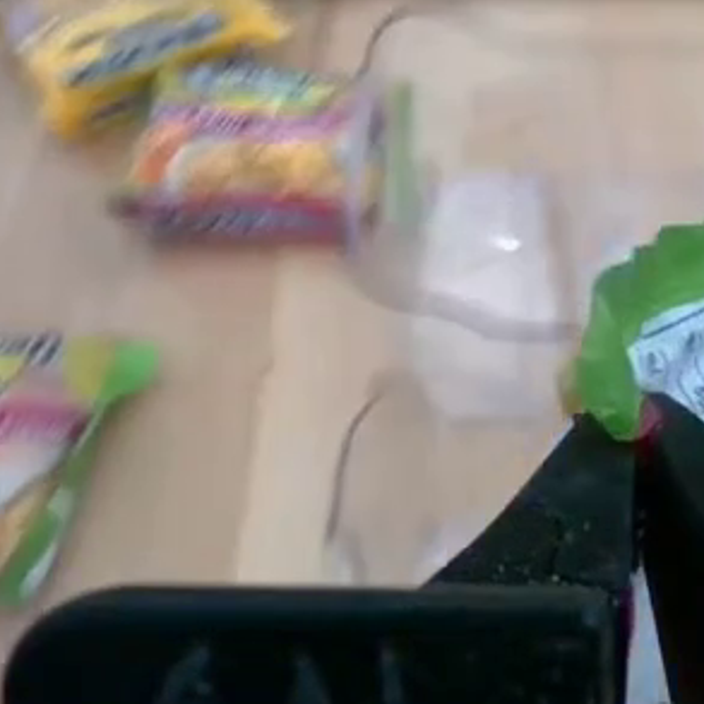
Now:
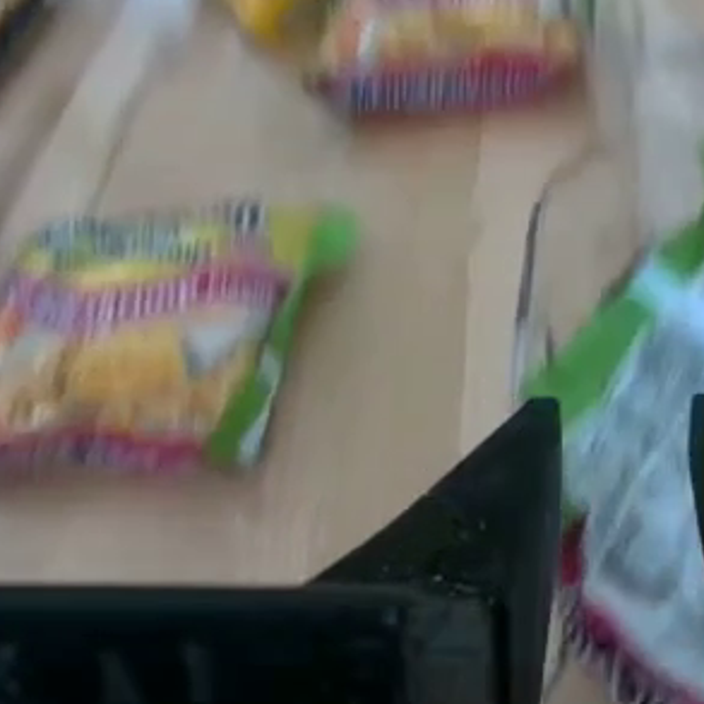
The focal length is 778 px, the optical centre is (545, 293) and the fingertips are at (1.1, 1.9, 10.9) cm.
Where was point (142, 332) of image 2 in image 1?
out of view
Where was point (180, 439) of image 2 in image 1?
out of view
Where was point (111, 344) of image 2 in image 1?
out of view
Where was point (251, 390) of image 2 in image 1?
[40, 529]
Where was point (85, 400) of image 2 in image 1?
out of view
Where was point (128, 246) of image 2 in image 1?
out of view
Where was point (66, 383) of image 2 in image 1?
out of view
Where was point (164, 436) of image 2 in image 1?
out of view
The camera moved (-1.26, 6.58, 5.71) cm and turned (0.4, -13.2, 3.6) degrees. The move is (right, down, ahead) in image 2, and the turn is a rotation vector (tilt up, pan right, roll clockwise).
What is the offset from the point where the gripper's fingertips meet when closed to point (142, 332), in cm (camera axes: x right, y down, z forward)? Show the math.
Same point in image 1: out of view, so can't triangulate
Estimated depth ≈ 26.1 cm
Right of the camera = (x - centre x) × depth / focal length = (142 - 545) × 26.1 / 778 = -13.5 cm
Down from the camera = (y - centre y) × depth / focal length = (332 - 293) × 26.1 / 778 = 1.3 cm
From the fingertips = (right, down, depth) - fingertips = (-13.5, 1.3, 26.1) - (1.1, 1.9, 10.9) = (-14.6, -0.6, 15.2) cm
Would the fingertips close on that exact spot? no
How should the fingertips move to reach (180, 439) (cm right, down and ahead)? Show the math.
Same point in image 1: out of view, so can't triangulate
Estimated depth ≈ 24.3 cm
Right of the camera = (x - centre x) × depth / focal length = (180 - 545) × 24.3 / 778 = -11.4 cm
Down from the camera = (y - centre y) × depth / focal length = (439 - 293) × 24.3 / 778 = 4.6 cm
From the fingertips = (right, down, depth) - fingertips = (-11.4, 4.6, 24.3) - (1.1, 1.9, 10.9) = (-12.5, 2.7, 13.4) cm
Would the fingertips close on that exact spot? no
